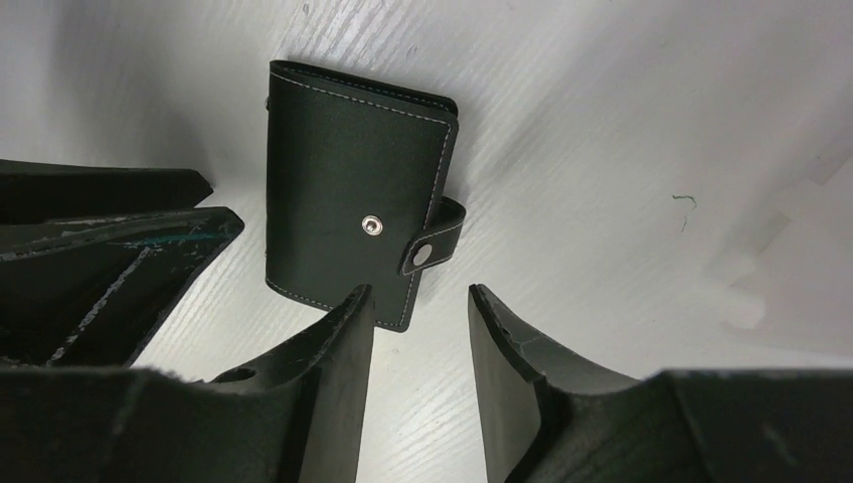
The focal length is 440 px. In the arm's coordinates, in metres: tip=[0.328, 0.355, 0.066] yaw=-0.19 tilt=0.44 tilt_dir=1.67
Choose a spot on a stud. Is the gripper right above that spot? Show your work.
Stud: pixel (373, 225)
Where the gripper would land: (429, 254)
Offset right in the picture ≈ -0.025 m
Offset up in the picture ≈ 0.007 m
Picture right, in the arm's axes = (cos(yaw), sin(yaw)) = (cos(-0.19), sin(-0.19)) = (0.982, -0.189)
Picture up, in the arm's axes = (-sin(yaw), cos(yaw)) = (0.189, 0.982)
Move = offset right × picture right + offset up × picture up = -0.025 × (0.982, -0.189) + 0.007 × (0.189, 0.982) = (-0.023, 0.012) m
Goal = tip + move = (0.328, 0.355) + (-0.023, 0.012) = (0.305, 0.367) m
Distance to move = √((-0.023)² + 0.012²) = 0.026 m
Lined up (within 0.02 m)? 0.026 ≥ 0.02, so no
